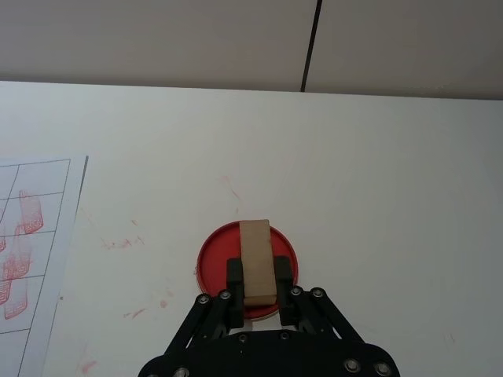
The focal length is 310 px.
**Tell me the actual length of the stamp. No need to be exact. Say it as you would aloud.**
Five centimetres

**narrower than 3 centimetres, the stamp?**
Yes

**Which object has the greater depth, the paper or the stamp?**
The paper

